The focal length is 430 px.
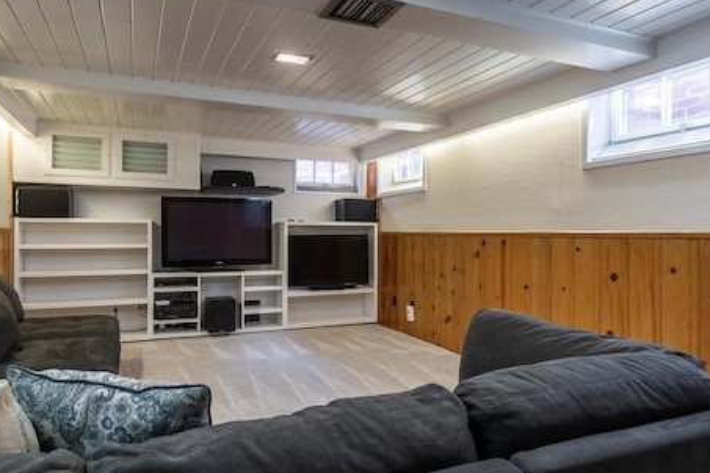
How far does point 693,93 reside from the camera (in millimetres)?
2629

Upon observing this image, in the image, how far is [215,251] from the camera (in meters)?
4.53

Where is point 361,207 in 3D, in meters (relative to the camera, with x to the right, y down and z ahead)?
(0.04, -0.35, 5.27)

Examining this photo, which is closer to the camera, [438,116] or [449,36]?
[449,36]

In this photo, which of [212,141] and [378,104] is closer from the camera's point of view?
[378,104]

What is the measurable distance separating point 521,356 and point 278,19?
6.35 ft

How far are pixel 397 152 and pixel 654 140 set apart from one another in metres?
2.50

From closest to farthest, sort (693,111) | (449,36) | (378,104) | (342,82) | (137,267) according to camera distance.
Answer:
(449,36) → (693,111) → (342,82) → (378,104) → (137,267)

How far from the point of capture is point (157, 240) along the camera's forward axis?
14.9 feet

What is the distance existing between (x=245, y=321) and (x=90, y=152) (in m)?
2.42

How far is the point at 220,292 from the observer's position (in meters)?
4.78

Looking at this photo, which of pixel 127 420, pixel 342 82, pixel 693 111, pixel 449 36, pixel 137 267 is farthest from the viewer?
pixel 137 267

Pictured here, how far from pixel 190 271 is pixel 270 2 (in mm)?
3309

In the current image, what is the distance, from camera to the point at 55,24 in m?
2.08

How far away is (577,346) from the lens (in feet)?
5.15

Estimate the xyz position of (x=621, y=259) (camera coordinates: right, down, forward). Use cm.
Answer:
(161, 14, 284)

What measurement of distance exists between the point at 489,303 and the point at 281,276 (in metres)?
2.30

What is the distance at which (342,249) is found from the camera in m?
5.18

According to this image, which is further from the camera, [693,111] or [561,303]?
[561,303]

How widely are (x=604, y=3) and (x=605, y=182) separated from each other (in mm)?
1171

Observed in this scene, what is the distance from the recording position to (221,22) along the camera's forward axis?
216 centimetres

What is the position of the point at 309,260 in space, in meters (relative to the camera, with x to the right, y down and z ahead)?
(-0.56, 0.29, 5.00)

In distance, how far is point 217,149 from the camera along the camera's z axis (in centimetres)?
473
